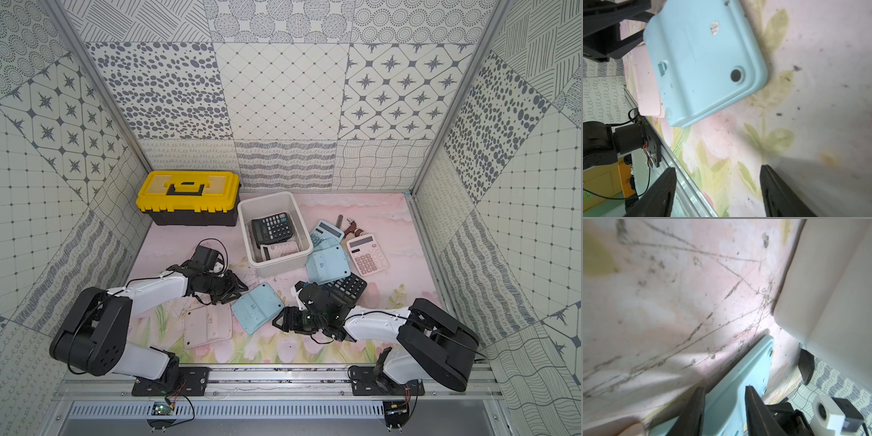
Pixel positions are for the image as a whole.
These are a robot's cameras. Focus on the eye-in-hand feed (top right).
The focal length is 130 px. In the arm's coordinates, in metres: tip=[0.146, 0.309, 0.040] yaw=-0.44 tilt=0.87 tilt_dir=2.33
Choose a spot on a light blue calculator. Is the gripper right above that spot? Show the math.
Light blue calculator: pixel (705, 59)
Where the gripper would land: (744, 155)
Gap right in the image ~ -0.024 m
Gap up in the image ~ 0.076 m
Image right, in the arm's axes = (cos(yaw), sin(yaw)) = (cos(-0.44), sin(-0.44)) = (0.905, -0.426)
Image up, in the arm's axes = (-sin(yaw), cos(yaw)) = (0.426, 0.905)
Move = gap right * image right + gap up * image up = -0.024 * (0.905, -0.426) + 0.076 * (0.426, 0.905) = (0.011, 0.079) m
Goal = tip + move = (0.146, 0.309) + (0.011, 0.079) = (0.157, 0.388) m
Distance to move = sqrt(0.011**2 + 0.079**2) = 0.080 m
Lined up (within 0.02 m)? 0.080 >= 0.02, so no
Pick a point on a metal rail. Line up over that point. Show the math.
Metal rail: pixel (689, 186)
Where the gripper would land: (744, 155)
Gap right in the image ~ -0.106 m
Gap up in the image ~ -0.105 m
Image right, in the arm's axes = (cos(yaw), sin(yaw)) = (cos(-0.44), sin(-0.44)) = (0.905, -0.426)
Image up, in the arm's axes = (-sin(yaw), cos(yaw)) = (0.426, 0.905)
Move = gap right * image right + gap up * image up = -0.106 * (0.905, -0.426) + (-0.105) * (0.426, 0.905) = (-0.141, -0.050) m
Goal = tip + move = (0.146, 0.309) + (-0.141, -0.050) = (0.005, 0.259) m
Distance to move = sqrt((-0.141)**2 + (-0.050)**2) = 0.150 m
Lined up before the move (within 0.02 m)? 0.150 >= 0.02, so no
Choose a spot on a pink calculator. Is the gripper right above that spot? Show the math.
Pink calculator: pixel (647, 84)
Where the gripper would land: (744, 155)
Gap right in the image ~ -0.179 m
Gap up in the image ~ 0.046 m
Image right, in the arm's axes = (cos(yaw), sin(yaw)) = (cos(-0.44), sin(-0.44)) = (0.905, -0.426)
Image up, in the arm's axes = (-sin(yaw), cos(yaw)) = (0.426, 0.905)
Move = gap right * image right + gap up * image up = -0.179 * (0.905, -0.426) + 0.046 * (0.426, 0.905) = (-0.142, 0.118) m
Goal = tip + move = (0.146, 0.309) + (-0.142, 0.118) = (0.004, 0.427) m
Distance to move = sqrt((-0.142)**2 + 0.118**2) = 0.185 m
Lined up (within 0.02 m)? 0.185 >= 0.02, so no
